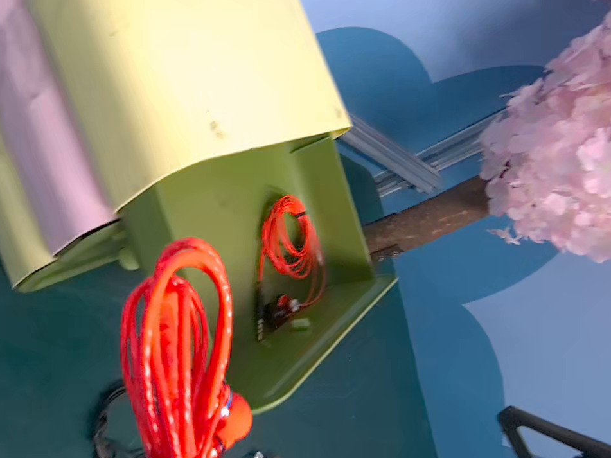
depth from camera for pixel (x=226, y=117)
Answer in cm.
21.1 cm.
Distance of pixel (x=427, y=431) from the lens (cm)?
75.2 cm.
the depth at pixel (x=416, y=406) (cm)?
74.6 cm.
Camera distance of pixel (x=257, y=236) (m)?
0.318 m.
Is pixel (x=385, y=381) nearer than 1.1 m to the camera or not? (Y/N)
Y.
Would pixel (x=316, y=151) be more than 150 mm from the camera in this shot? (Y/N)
Y.
